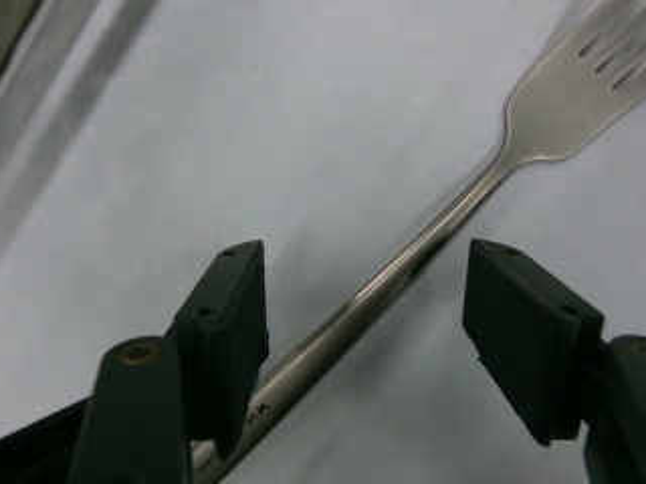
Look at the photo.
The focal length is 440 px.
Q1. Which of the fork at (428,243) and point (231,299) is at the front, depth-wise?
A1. point (231,299)

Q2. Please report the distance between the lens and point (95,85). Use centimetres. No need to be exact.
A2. 12

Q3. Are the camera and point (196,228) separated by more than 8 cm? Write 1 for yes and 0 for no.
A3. 1

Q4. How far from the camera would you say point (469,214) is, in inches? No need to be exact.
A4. 4

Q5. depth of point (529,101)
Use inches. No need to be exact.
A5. 4

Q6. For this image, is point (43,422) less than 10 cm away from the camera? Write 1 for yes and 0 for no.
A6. 1

